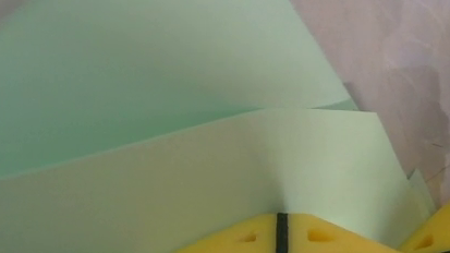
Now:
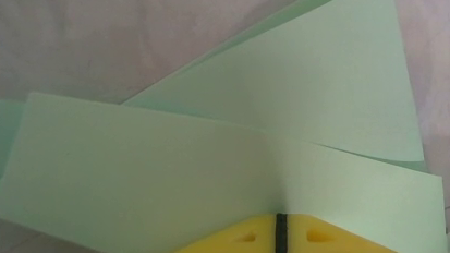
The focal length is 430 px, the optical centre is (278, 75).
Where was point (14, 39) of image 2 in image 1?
out of view
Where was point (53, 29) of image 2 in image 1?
out of view
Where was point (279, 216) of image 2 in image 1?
on the gripper
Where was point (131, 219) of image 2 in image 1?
out of view
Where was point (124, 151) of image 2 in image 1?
out of view
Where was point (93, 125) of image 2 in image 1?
out of view
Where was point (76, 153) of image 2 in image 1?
out of view
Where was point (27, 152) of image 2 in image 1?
out of view
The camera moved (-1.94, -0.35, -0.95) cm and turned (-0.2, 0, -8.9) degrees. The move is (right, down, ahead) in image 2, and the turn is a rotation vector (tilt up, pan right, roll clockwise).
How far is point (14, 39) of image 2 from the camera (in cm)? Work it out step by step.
In image 1: out of view, so can't triangulate
Estimated depth ≈ 5.6 cm
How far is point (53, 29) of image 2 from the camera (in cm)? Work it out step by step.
In image 1: out of view, so can't triangulate
Estimated depth ≈ 5.9 cm
